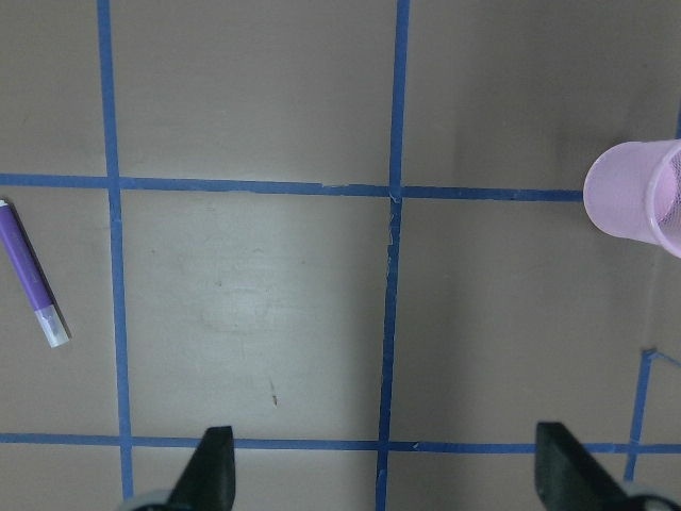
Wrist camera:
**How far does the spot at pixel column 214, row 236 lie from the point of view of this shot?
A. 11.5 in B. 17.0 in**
B

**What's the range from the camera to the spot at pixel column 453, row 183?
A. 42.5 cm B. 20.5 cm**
A

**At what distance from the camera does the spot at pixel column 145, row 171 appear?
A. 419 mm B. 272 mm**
A

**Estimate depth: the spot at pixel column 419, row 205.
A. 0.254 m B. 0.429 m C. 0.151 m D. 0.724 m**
B

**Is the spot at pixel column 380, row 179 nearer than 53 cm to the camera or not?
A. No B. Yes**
B

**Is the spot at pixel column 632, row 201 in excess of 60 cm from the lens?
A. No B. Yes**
A

